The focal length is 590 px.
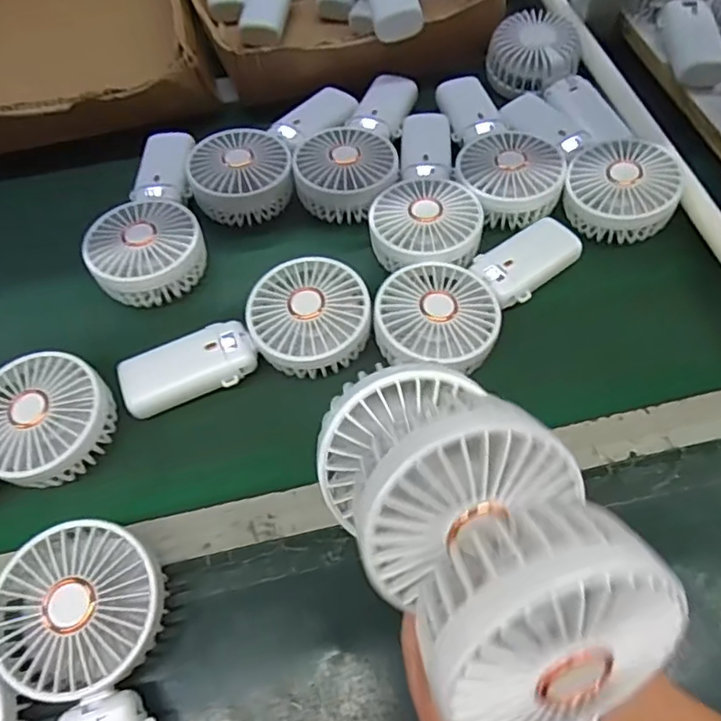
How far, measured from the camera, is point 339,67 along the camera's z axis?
0.559 metres

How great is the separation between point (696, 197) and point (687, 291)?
0.257 ft

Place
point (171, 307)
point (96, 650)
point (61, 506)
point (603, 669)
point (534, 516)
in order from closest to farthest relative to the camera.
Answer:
point (603, 669)
point (534, 516)
point (96, 650)
point (61, 506)
point (171, 307)

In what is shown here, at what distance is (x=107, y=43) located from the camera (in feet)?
2.219

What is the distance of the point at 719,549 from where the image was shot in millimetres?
361

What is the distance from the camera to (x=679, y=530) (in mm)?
365

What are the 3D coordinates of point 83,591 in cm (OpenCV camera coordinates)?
(-14.7, 12.2, 31.3)

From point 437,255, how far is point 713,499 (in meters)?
0.243

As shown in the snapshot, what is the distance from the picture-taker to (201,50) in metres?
0.593

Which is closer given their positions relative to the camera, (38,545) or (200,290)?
(38,545)

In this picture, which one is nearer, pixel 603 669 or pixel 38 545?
pixel 603 669

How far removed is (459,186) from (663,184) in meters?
0.156

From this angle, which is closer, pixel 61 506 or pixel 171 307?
pixel 61 506

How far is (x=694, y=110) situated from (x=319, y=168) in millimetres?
344

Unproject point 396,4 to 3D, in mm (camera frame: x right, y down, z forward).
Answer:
(33, -320, 531)

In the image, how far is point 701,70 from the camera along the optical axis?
20.35 inches

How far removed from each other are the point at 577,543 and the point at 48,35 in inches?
29.29

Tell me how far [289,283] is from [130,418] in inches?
5.85

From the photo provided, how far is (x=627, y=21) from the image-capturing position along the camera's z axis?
0.585 meters

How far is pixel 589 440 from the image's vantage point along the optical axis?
15.81 inches

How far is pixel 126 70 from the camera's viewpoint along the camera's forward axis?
2.198ft

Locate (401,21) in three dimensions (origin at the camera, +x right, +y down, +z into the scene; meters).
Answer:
(0.037, -0.303, 0.529)

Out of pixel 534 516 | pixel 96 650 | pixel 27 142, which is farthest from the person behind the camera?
pixel 27 142
